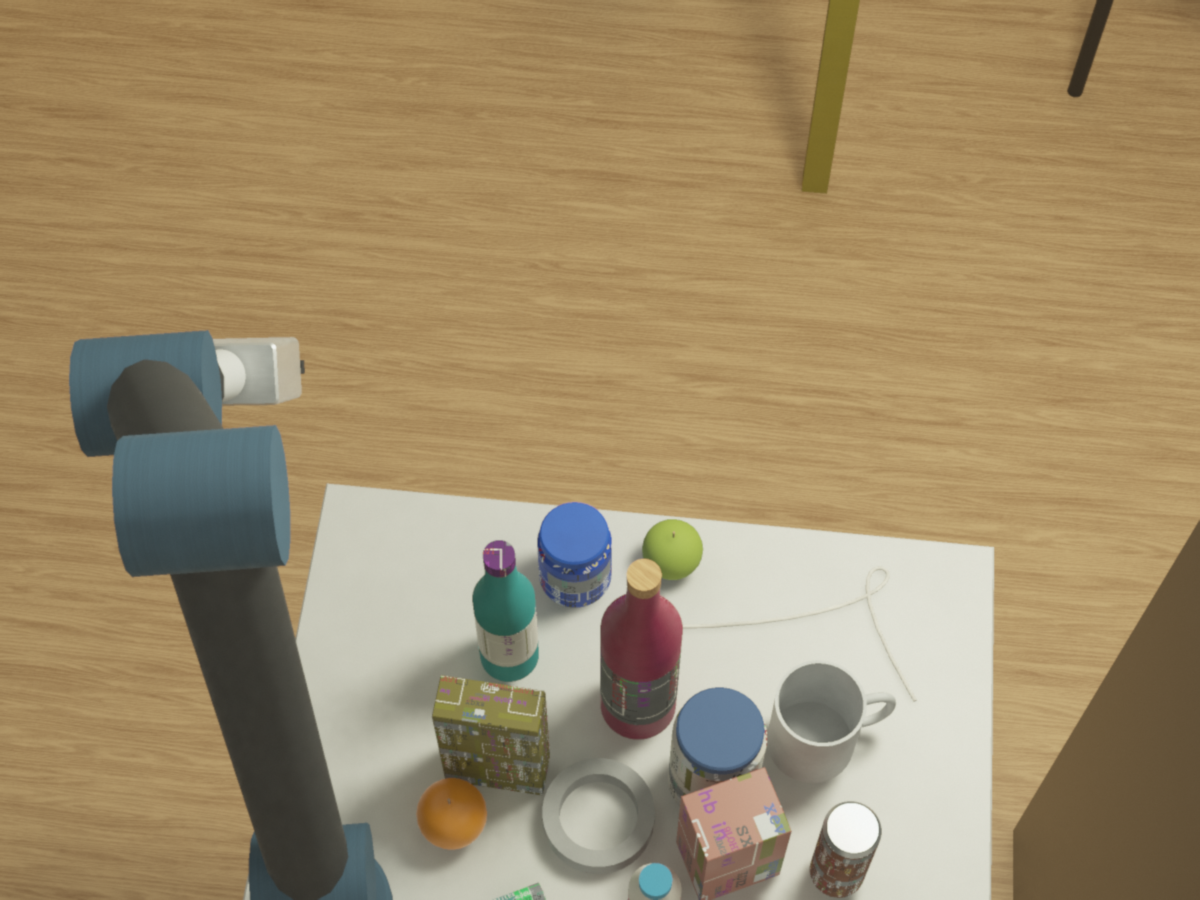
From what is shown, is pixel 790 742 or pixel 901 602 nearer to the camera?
pixel 790 742

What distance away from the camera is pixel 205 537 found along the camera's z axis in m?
1.246

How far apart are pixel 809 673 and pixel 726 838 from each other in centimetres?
20.9

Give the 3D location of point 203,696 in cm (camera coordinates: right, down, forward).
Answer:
(-59.9, 37.3, 290.0)

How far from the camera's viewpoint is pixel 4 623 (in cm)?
295.9

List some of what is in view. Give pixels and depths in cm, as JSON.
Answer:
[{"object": "jar", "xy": [715, 740], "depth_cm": 174.6}]

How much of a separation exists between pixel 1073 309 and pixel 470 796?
5.866 feet

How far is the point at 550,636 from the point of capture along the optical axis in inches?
76.88

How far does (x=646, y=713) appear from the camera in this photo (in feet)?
6.030

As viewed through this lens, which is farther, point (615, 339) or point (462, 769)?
point (615, 339)

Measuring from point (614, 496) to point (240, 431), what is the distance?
5.951 ft

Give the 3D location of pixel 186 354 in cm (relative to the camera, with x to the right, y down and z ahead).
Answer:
(-32.2, -7.4, 149.6)

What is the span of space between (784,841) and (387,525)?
1.814 feet

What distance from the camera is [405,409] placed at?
10.314 ft

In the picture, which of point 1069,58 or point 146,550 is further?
point 1069,58

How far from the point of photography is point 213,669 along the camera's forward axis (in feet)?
4.564

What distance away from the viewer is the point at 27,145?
3.408m

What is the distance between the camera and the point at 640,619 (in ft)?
5.572
